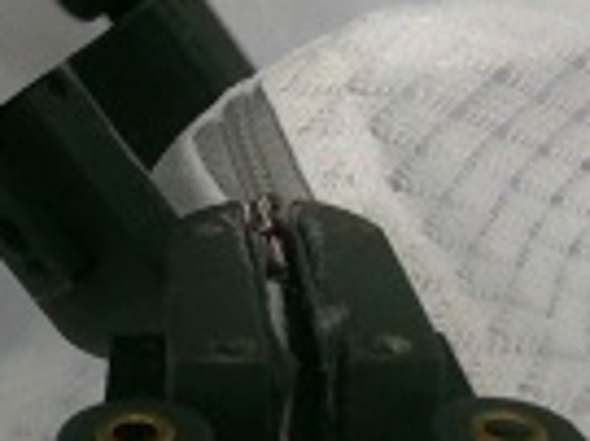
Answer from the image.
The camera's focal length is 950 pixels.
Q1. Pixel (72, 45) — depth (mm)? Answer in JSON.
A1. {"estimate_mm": 212}

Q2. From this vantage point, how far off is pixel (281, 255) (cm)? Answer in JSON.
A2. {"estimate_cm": 9.8}

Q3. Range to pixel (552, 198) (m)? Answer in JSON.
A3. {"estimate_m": 0.173}

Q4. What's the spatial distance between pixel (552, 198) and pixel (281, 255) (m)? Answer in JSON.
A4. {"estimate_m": 0.088}

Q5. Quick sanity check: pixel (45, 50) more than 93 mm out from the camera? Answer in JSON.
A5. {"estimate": true}

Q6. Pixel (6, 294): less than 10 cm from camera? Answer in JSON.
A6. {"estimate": false}

